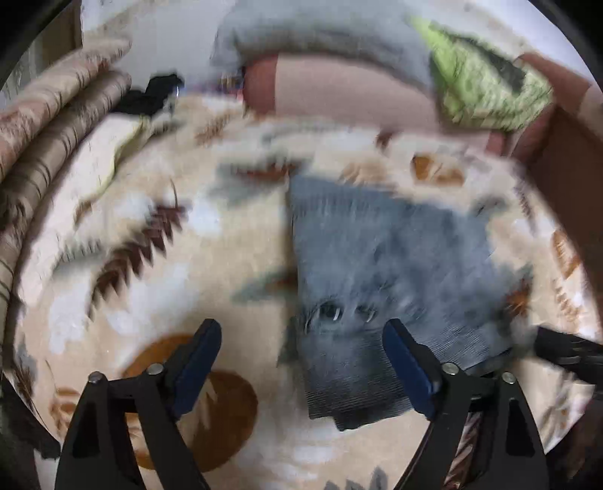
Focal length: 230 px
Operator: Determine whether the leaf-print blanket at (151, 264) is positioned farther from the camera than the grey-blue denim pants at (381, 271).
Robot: Yep
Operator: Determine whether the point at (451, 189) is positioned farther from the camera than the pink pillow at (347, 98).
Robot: Nope
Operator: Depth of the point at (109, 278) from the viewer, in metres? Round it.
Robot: Approx. 0.17 metres
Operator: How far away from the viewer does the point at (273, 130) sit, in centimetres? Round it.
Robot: Approx. 40 centimetres
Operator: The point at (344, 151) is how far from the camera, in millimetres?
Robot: Approx. 355 millimetres
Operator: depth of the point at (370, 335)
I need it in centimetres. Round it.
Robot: Approx. 13 centimetres
